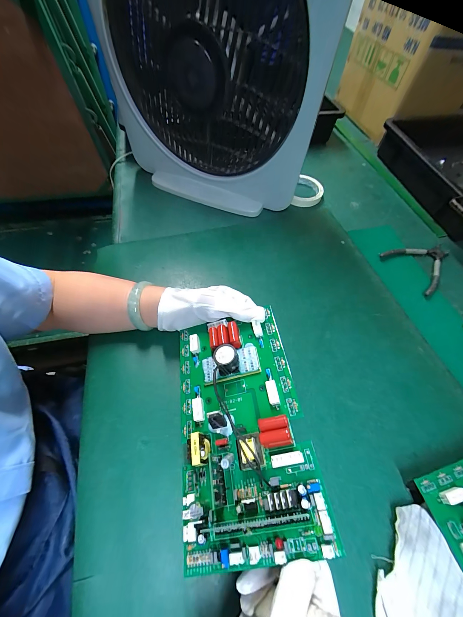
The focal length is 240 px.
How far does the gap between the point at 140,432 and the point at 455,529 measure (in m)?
0.352

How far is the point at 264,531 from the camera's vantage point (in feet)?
0.637

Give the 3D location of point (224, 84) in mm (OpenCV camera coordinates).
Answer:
(-11, -333, 359)

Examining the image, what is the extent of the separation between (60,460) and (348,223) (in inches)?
25.45

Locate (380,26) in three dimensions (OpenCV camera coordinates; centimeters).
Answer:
(38.1, -72.2, 61.7)

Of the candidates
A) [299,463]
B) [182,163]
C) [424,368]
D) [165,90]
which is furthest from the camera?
[182,163]

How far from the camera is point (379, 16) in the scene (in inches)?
24.02

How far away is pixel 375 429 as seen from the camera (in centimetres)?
31.6

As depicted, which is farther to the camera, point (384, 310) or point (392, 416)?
point (384, 310)

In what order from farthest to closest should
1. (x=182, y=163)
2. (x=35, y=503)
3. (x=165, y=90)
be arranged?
(x=182, y=163) → (x=165, y=90) → (x=35, y=503)

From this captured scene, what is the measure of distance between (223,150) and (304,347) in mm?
378

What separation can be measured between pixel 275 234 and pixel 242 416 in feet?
1.170

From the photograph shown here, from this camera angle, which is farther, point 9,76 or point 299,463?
point 9,76

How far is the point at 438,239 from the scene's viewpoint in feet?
1.651

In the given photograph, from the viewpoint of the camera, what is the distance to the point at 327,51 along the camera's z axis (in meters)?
0.308

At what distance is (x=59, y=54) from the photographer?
0.519 meters

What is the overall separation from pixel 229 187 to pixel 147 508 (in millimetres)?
534

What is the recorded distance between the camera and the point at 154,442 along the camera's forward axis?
29.6 centimetres

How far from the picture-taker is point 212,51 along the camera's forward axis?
0.323 metres

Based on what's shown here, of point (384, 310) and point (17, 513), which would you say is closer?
point (17, 513)

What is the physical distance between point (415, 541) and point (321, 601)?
15.4 centimetres

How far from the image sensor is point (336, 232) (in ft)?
1.632

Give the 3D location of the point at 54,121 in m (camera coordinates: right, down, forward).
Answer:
(-0.459, -0.484, 0.626)
